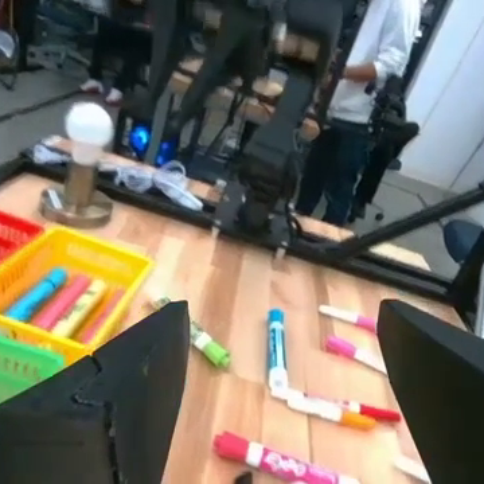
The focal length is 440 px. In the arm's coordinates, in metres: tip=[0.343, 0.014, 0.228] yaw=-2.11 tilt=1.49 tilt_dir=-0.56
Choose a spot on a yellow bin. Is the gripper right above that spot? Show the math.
Yellow bin: pixel (89, 256)
Spot straight below the gripper: below the image
Error right in the image ~ -0.141 m
Error up in the image ~ 0.328 m
Image right, in the arm's axes = (cos(yaw), sin(yaw)) = (cos(-2.11), sin(-2.11)) = (-0.513, -0.858)
Image up, in the arm's axes = (-sin(yaw), cos(yaw)) = (0.858, -0.513)
Move = error right * image right + error up * image up = -0.141 * (-0.513, -0.858) + 0.328 * (0.858, -0.513) = (0.354, -0.047) m
New position = tip + move = (0.343, 0.014) + (0.354, -0.047) = (0.697, -0.033) m
Length of the move = sqrt(0.354**2 + (-0.047)**2) = 0.357 m
Lined up (within 0.02 m)? 0.357 >= 0.02, so no
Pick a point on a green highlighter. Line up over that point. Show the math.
Green highlighter: pixel (206, 344)
Spot straight below the gripper: below the image
Error right in the image ~ 0.001 m
Error up in the image ~ 0.267 m
Image right, in the arm's axes = (cos(yaw), sin(yaw)) = (cos(-2.11), sin(-2.11)) = (-0.513, -0.858)
Image up, in the arm's axes = (-sin(yaw), cos(yaw)) = (0.858, -0.513)
Move = error right * image right + error up * image up = 0.001 * (-0.513, -0.858) + 0.267 * (0.858, -0.513) = (0.229, -0.138) m
New position = tip + move = (0.343, 0.014) + (0.229, -0.138) = (0.572, -0.124) m
Length of the move = sqrt(0.229**2 + (-0.138)**2) = 0.267 m
Lined up before moving (within 0.02 m)? 0.267 >= 0.02, so no
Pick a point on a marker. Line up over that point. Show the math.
Marker: pixel (32, 300)
Spot straight below the gripper: below the image
Error right in the image ~ -0.170 m
Error up in the image ~ 0.261 m
Image right, in the arm's axes = (cos(yaw), sin(yaw)) = (cos(-2.11), sin(-2.11)) = (-0.513, -0.858)
Image up, in the arm's axes = (-sin(yaw), cos(yaw)) = (0.858, -0.513)
Move = error right * image right + error up * image up = -0.170 * (-0.513, -0.858) + 0.261 * (0.858, -0.513) = (0.311, 0.012) m
New position = tip + move = (0.343, 0.014) + (0.311, 0.012) = (0.654, 0.026) m
Length of the move = sqrt(0.311**2 + 0.012**2) = 0.311 m
Lined up before moving (within 0.02 m)? 0.311 >= 0.02, so no
